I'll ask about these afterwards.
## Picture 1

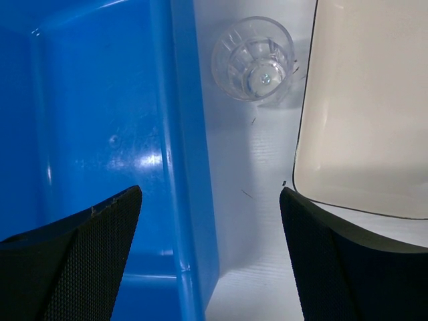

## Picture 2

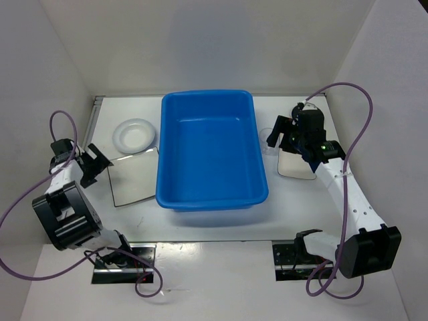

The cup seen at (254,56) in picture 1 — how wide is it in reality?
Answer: It's about 3.5 inches across.
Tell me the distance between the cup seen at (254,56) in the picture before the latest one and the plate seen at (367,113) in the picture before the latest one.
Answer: Estimated: 6.1 inches.
